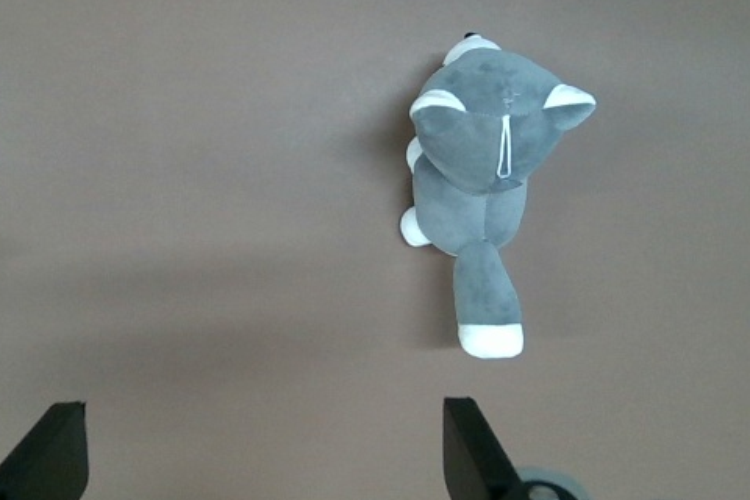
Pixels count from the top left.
Question: In the photo, does the toy @ (494, 111) appear to the left of the hand? (Y/N)
Answer: N

Question: How far ahead, along the approach direction, is the toy @ (494, 111) from the gripper fingers? Give it in millimetres. Number only.
Answer: 296

Question: To aim straight at the toy @ (494, 111), how far up or down in the gripper's frame should the gripper travel? Give it in millimetres. Number only. Use signs: + is up.
Answer: +83

